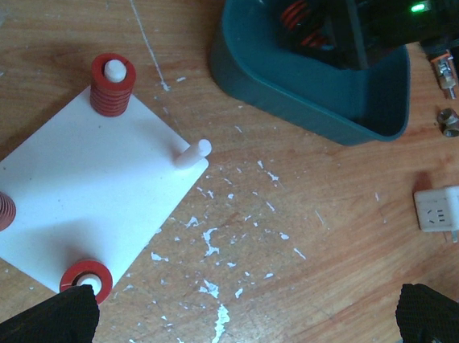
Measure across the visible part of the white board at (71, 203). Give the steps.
True size ≈ 15.8 cm
Edge pixels: (19, 269), (146, 108)
Size in the image = sqrt((146 - 19)^2 + (269 - 108)^2) = 205 px
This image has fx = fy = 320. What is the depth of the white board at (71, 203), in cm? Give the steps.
Distance from the camera = focal length * true size / size in the image = 320 * 15.8 / 205 = 24.7 cm
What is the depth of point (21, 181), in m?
0.226
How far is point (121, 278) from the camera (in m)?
0.260
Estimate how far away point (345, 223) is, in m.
0.383
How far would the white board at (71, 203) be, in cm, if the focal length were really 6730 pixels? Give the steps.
Distance from the camera = focal length * true size / size in the image = 6730 * 15.8 / 205 = 518.7 cm
